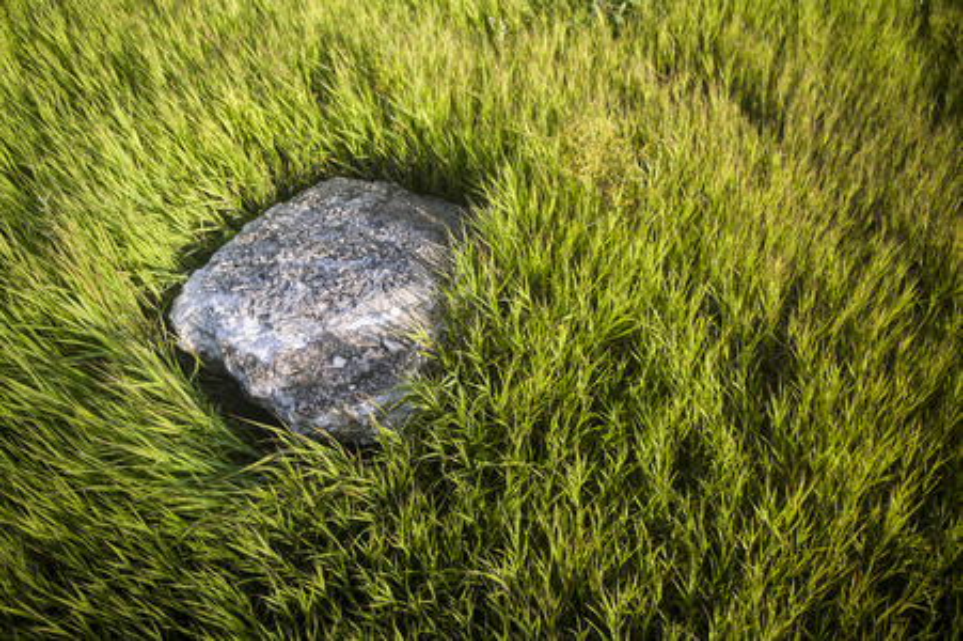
Give me the depth of the rock at <323, 304>. Report lengths in m. Roughly is fine. Leave out the unit. -> 1.6
Planning a pinch grasp: is the rock at <323, 304> narrower than the 0.4 metres finger gap? True or false? -> False.
